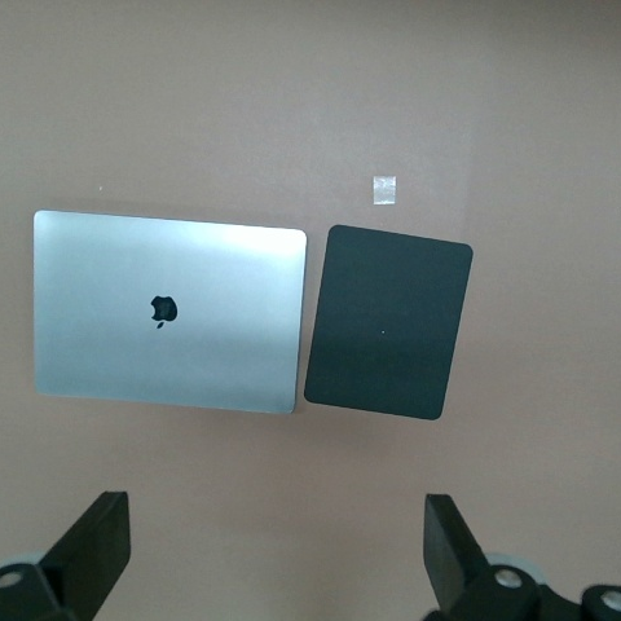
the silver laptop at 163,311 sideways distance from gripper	153 millimetres left
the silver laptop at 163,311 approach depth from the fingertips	401 millimetres
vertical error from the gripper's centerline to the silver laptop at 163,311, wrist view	33 millimetres up
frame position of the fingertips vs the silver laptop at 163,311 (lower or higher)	lower
